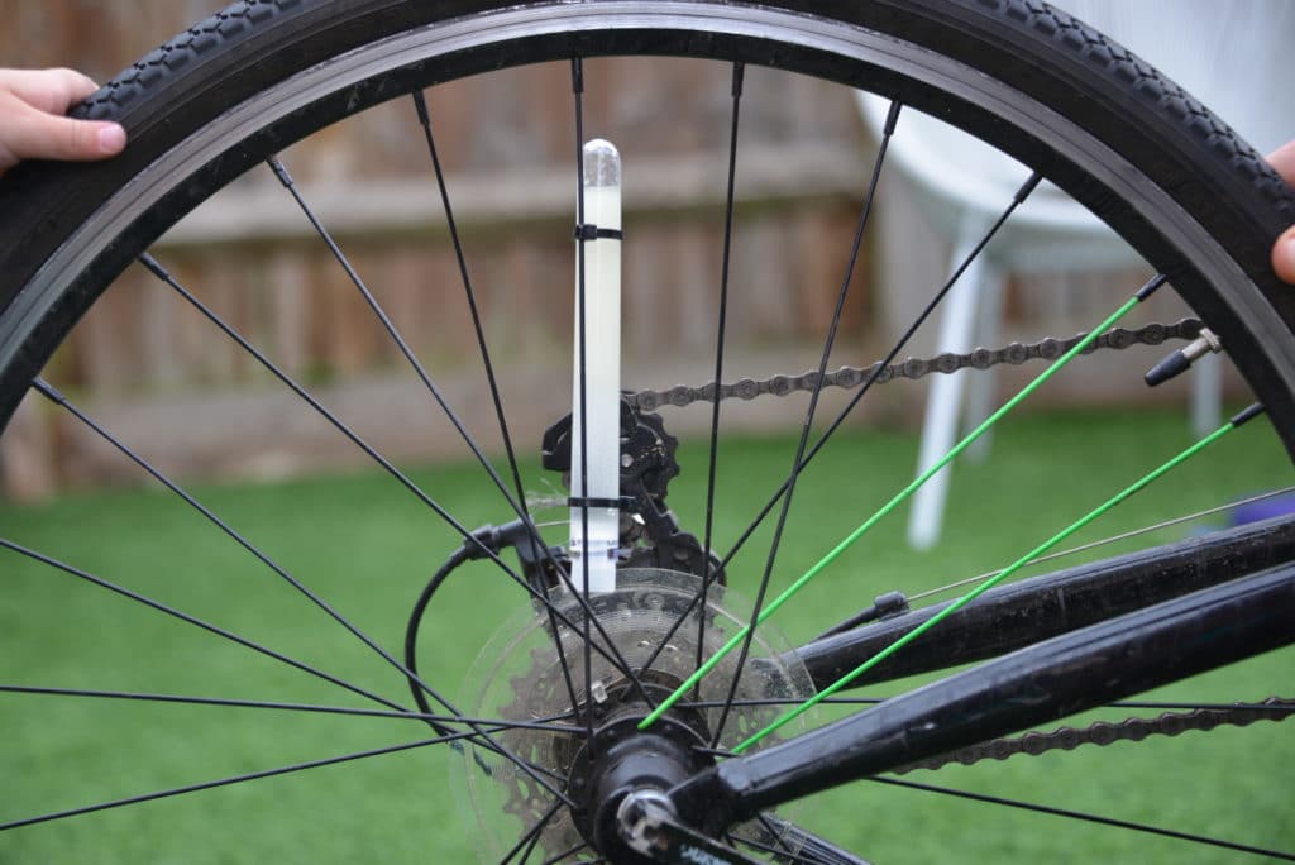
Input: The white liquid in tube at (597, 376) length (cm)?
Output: 18.8
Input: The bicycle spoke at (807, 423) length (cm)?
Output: 26.9
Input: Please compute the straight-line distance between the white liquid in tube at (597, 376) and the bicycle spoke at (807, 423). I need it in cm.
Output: 11.1
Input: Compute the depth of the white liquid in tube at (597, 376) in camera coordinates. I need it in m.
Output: 0.872
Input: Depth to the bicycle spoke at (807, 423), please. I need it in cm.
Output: 80.2
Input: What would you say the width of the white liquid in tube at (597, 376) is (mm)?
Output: 18
